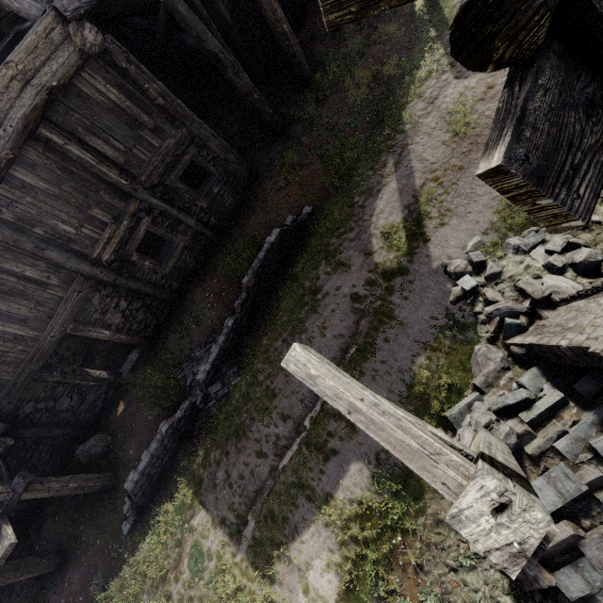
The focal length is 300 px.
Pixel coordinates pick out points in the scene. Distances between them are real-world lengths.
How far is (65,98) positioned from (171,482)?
9261mm

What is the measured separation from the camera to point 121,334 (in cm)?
924

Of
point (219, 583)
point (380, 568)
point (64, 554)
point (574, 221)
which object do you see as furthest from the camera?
point (64, 554)

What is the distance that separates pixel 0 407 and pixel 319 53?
15372 mm

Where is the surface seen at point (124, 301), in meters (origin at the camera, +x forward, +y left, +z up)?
(8.98, 5.26, -0.01)

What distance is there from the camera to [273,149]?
10891mm

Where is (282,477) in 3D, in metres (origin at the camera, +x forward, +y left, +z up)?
(6.40, 0.41, -3.73)

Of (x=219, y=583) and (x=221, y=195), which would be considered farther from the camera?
(x=221, y=195)

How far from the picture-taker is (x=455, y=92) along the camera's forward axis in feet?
26.2

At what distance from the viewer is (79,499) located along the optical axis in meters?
8.53

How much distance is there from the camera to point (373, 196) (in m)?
7.92

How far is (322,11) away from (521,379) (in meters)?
5.56

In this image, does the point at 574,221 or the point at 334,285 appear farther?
the point at 334,285

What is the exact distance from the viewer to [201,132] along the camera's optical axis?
28.6 feet

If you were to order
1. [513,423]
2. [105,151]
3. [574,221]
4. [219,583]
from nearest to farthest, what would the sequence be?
[574,221] < [513,423] < [219,583] < [105,151]

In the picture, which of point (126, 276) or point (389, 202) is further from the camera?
point (126, 276)

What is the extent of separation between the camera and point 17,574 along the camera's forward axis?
7352 millimetres

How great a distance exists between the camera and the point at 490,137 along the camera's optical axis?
1.11m

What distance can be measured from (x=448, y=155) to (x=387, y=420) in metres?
7.79

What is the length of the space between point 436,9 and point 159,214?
10.8m

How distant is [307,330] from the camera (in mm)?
7387

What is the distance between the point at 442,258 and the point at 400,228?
1271 millimetres

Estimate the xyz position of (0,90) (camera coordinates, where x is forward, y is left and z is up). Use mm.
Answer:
(5863, 5854, 4095)
